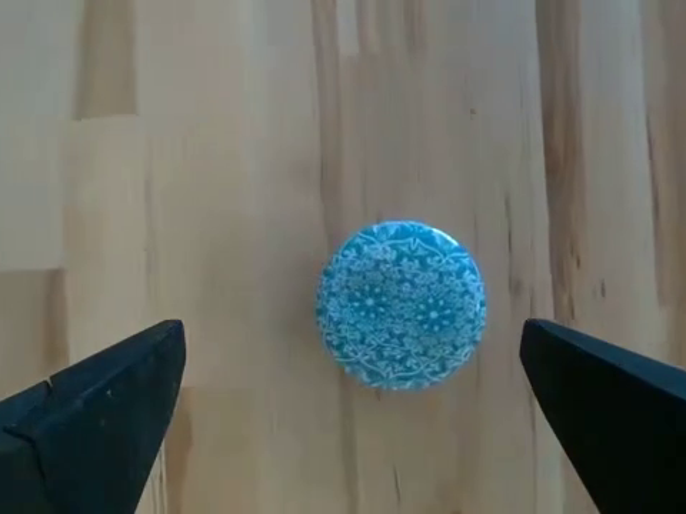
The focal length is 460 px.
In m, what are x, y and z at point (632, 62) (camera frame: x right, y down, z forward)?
(0.124, -0.084, 0.203)

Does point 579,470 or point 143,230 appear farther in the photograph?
point 143,230

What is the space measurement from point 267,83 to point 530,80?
11.5cm

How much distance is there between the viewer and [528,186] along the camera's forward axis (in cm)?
20.3

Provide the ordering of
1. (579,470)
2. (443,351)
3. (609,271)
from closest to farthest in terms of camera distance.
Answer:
1. (579,470)
2. (443,351)
3. (609,271)

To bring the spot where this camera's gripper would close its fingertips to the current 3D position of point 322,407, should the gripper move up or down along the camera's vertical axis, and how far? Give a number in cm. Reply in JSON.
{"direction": "down", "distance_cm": 4.8}

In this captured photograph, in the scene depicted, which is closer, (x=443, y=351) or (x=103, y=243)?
(x=443, y=351)

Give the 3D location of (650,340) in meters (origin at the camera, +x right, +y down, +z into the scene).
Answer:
(0.130, 0.036, 0.201)

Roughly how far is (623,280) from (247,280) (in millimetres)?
162

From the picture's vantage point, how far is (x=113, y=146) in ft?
0.68

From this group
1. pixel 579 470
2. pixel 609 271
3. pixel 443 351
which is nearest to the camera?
pixel 579 470

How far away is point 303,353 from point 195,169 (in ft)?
0.32

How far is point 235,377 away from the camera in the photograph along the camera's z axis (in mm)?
204

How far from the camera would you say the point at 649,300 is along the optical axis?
0.20 m

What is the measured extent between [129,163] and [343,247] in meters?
0.11

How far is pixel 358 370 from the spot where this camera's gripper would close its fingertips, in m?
0.06

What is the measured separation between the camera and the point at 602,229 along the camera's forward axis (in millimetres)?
202

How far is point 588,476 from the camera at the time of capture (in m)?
0.09

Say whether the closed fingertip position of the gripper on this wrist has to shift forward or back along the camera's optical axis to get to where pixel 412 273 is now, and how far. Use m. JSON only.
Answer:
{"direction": "forward", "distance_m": 0.052}

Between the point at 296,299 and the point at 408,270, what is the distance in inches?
2.43

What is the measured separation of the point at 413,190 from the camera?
204 mm

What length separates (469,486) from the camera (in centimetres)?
20.1

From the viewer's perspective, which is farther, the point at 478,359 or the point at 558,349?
the point at 478,359

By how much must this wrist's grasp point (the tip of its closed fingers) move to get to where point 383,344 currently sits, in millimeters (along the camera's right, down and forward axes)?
(9, 12, 53)

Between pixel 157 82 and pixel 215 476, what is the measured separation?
0.592 feet

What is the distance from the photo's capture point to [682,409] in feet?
0.23

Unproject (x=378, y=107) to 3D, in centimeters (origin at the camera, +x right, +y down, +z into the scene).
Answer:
(1.5, -6.6, 20.4)
